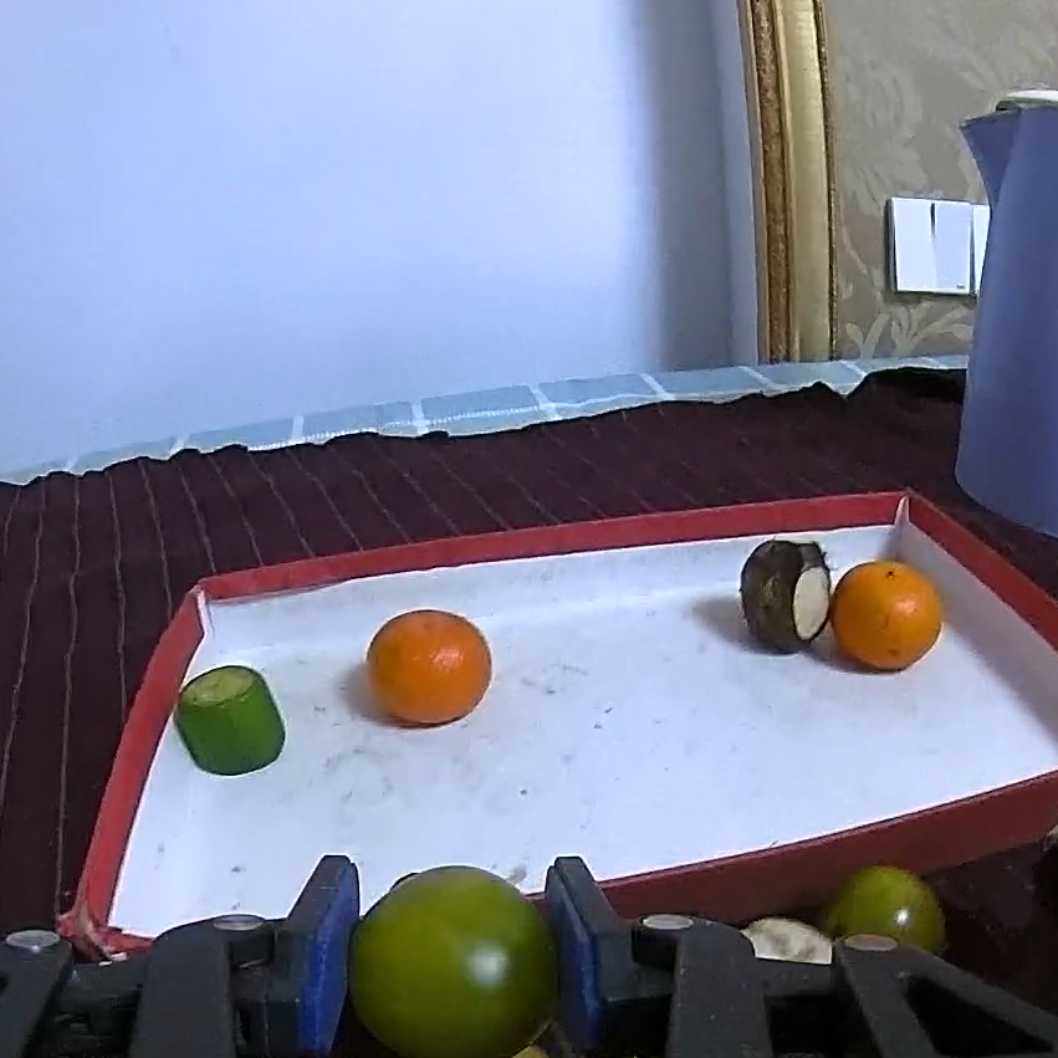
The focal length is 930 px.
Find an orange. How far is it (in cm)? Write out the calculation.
Pixel: (429, 667)
Endpoints: (367, 667), (490, 667)
Span in the image = 490 - 367 = 123 px
Physical span ≈ 4.2 cm
Distance from the camera = focal length × physical span / span in the image = 930 × 4.2 / 123 = 31.8 cm
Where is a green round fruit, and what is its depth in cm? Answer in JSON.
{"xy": [449, 959], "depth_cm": 12.0}
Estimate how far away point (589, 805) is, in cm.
28.1
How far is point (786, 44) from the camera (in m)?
0.639
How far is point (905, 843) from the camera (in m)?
0.219
